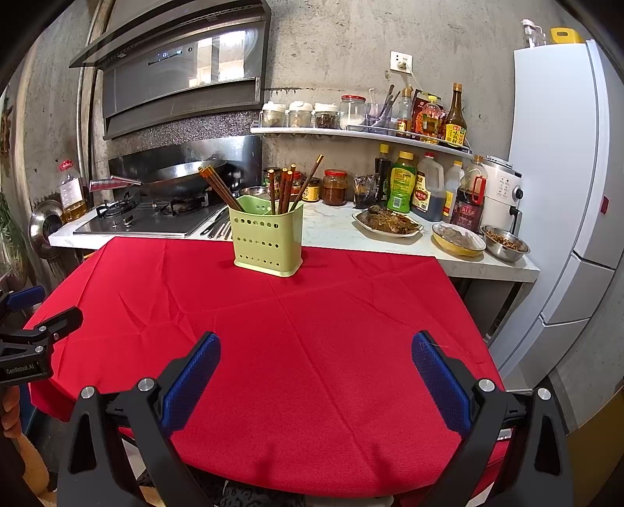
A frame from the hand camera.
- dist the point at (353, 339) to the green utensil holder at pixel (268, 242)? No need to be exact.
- 0.24 m
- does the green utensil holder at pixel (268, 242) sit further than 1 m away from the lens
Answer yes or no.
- No
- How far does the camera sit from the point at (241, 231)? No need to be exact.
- 0.46 m
